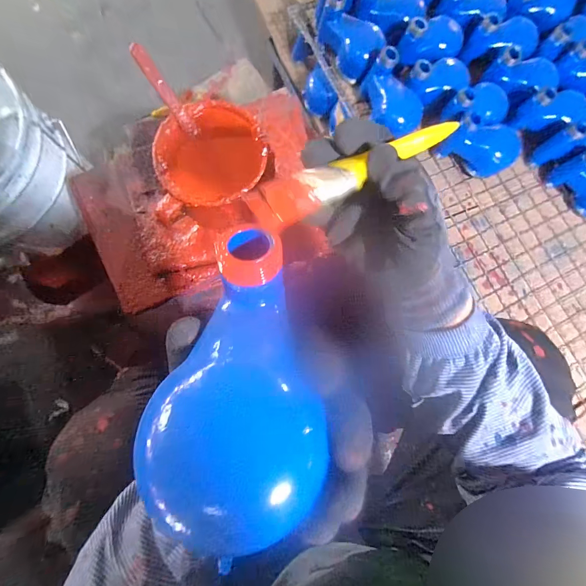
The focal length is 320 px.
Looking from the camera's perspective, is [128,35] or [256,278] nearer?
[256,278]

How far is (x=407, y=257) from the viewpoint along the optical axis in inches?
8.50

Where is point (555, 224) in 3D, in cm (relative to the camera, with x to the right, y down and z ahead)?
(50.5, -13.1, 61.5)

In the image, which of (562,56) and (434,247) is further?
(562,56)

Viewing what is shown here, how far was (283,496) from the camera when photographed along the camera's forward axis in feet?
0.427

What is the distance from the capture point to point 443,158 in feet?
2.010

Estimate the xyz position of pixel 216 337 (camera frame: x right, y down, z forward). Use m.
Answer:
(-0.037, 0.022, 0.157)

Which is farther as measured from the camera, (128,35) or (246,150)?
(128,35)

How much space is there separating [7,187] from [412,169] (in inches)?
21.51

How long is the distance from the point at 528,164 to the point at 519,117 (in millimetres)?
89

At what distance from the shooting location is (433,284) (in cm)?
22.9

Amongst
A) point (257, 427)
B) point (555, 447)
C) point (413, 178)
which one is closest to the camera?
point (257, 427)

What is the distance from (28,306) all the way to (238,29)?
86.1 cm

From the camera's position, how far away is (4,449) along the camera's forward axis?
624 mm

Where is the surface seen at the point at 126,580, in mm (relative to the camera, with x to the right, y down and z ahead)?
(-114, 198, 220)

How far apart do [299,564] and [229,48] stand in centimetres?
111.4

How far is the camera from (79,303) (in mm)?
599

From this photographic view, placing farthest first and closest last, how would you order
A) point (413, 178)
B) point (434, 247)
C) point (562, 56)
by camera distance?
1. point (562, 56)
2. point (434, 247)
3. point (413, 178)

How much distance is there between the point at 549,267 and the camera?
0.600 metres

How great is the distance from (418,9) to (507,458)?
29.33 inches

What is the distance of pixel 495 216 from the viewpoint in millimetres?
609

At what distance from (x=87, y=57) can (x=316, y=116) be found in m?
0.643

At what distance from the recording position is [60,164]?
52.9cm
